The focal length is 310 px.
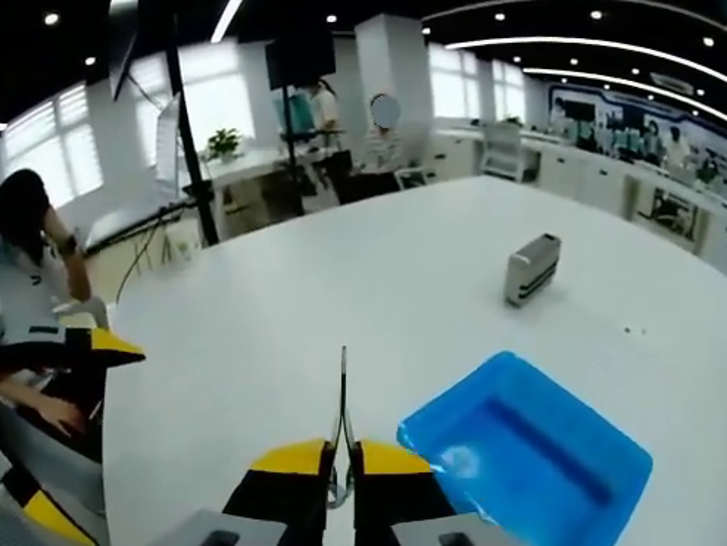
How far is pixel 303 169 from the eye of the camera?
219.4 centimetres

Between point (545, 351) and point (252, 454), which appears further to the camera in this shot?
point (545, 351)

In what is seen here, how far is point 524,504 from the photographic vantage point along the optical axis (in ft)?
0.512

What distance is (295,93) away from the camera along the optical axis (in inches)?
61.26

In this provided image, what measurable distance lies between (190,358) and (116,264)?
338.8 centimetres

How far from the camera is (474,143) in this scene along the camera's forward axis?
274.8cm

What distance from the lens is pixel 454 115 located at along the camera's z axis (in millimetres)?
4878

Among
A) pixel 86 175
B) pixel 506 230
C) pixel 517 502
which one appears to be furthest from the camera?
pixel 86 175

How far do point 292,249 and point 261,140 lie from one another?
408.9 centimetres

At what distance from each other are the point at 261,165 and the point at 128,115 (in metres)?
2.865

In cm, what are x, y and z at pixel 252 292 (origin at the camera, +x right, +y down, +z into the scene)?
(-16.5, 2.8, 44.4)

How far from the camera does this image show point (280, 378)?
0.951 feet

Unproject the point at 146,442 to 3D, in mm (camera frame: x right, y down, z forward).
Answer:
(-205, 160, 210)

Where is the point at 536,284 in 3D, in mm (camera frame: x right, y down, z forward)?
(228, 13, 365)

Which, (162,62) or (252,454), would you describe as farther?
(162,62)

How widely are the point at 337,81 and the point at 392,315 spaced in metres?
4.729

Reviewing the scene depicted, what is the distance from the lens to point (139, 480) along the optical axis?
0.173 meters

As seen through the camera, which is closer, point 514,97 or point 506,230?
point 506,230

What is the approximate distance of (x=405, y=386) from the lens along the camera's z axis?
0.275m

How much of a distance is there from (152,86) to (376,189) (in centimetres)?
343.6

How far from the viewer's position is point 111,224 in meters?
0.572

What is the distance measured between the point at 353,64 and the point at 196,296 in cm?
486.7

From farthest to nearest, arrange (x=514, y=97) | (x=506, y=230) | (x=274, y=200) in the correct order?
(x=514, y=97), (x=274, y=200), (x=506, y=230)
